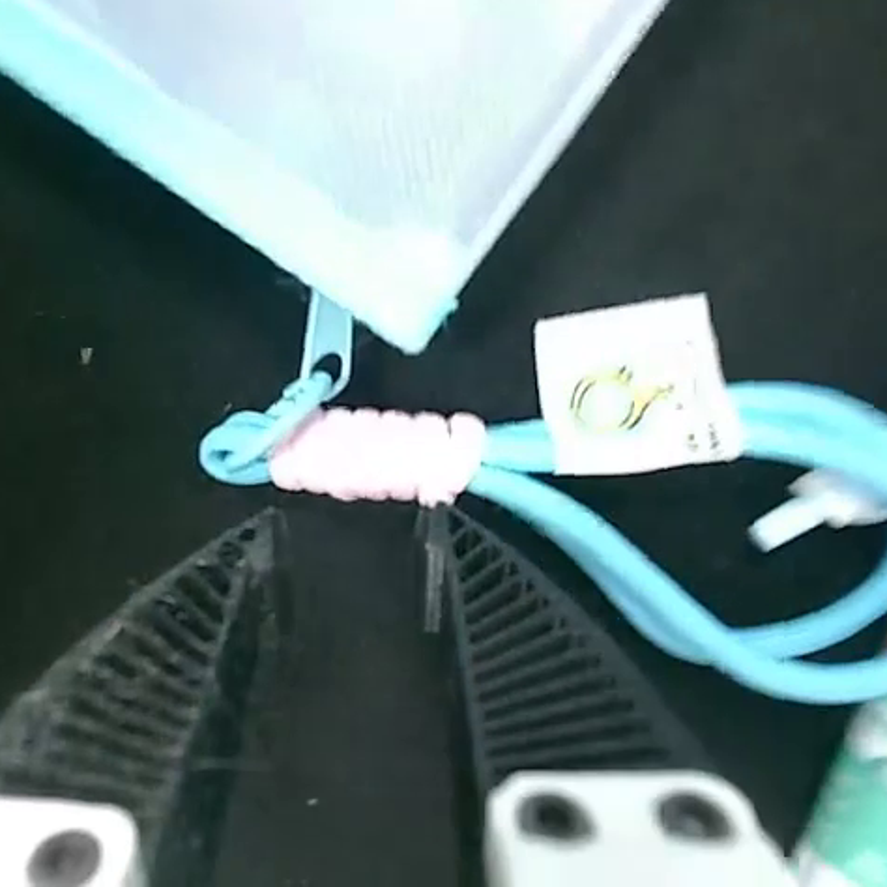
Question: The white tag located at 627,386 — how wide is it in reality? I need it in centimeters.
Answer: Approx. 3.1 centimeters.

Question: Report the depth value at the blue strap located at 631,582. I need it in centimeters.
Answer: Approx. 14.4 centimeters.

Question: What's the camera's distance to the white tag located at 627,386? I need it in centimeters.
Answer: Approx. 14.7 centimeters.

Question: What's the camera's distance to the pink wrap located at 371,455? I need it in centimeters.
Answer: Approx. 14.3 centimeters.

